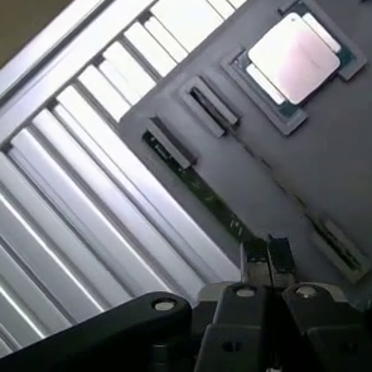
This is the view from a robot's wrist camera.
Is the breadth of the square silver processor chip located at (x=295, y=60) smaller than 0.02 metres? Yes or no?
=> No.
